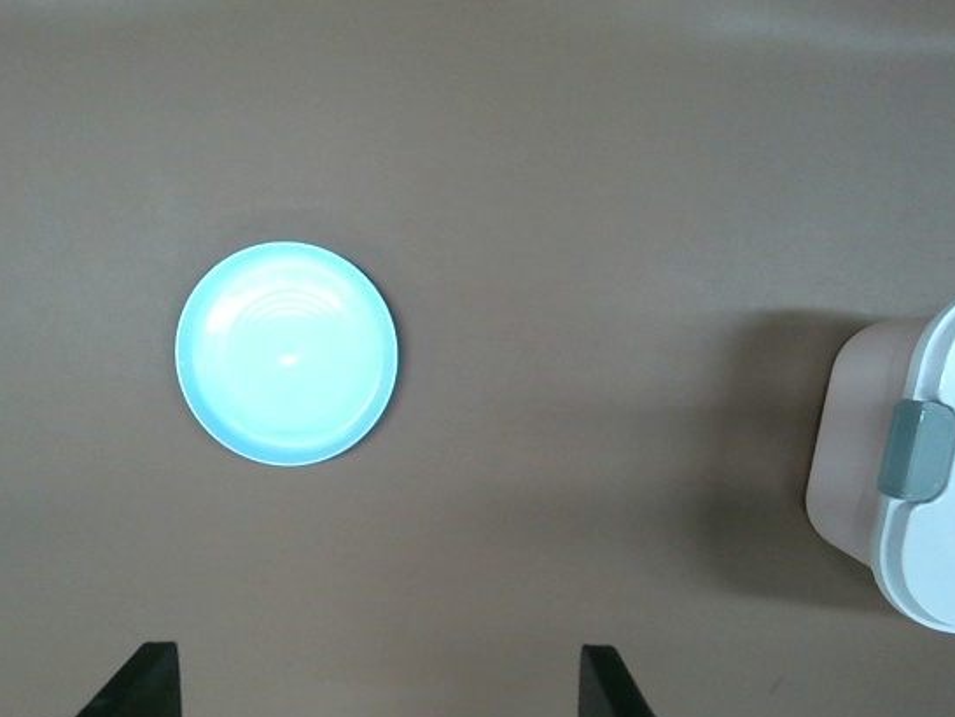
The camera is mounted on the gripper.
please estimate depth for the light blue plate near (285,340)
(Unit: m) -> Approximately 0.574 metres
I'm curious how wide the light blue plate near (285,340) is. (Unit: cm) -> Approximately 18.5 centimetres
